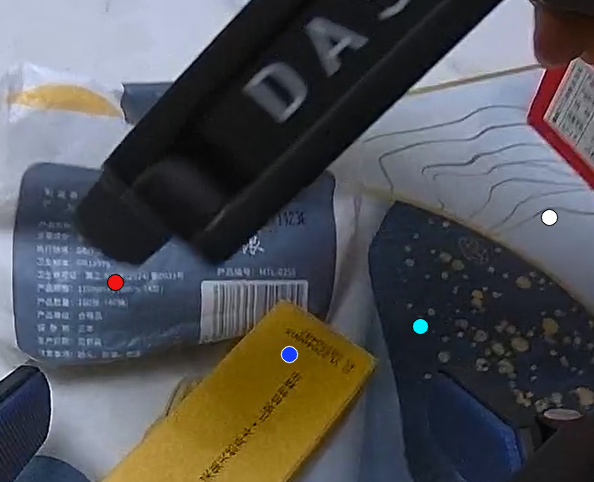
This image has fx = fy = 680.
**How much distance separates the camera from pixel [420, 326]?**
8.7 inches

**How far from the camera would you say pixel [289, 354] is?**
6.5 inches

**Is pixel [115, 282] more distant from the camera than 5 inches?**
yes

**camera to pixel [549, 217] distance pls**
10.7 inches

